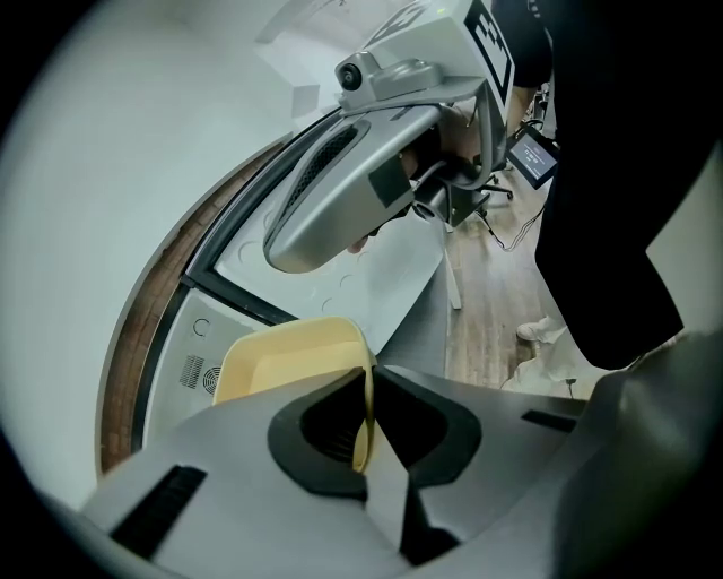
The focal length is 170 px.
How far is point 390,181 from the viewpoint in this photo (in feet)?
0.212

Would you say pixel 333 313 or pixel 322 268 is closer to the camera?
pixel 322 268

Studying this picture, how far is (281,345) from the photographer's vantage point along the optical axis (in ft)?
0.514

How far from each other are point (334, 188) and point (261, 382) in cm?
20.1

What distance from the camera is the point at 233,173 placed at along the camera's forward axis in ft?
2.094

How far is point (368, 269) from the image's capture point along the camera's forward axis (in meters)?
0.361

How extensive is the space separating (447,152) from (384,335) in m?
0.380

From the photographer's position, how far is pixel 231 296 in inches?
8.55

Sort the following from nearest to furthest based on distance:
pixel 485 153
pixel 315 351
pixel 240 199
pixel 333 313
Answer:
pixel 485 153, pixel 315 351, pixel 240 199, pixel 333 313

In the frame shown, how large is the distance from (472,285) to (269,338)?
133.4 centimetres

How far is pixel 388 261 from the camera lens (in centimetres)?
38.4

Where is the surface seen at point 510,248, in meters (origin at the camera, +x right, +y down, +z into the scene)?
(1.160, -0.311, 1.091)

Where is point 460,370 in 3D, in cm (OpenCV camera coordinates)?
(59.9, 51.5, 91.5)

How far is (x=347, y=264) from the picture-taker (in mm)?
330

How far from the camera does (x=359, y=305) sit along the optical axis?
1.207 ft

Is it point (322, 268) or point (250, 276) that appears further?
point (322, 268)

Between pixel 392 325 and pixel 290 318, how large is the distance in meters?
0.237

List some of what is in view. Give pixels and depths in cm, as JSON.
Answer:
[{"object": "thin yellow wall", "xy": [289, 356], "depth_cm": 15.9}]
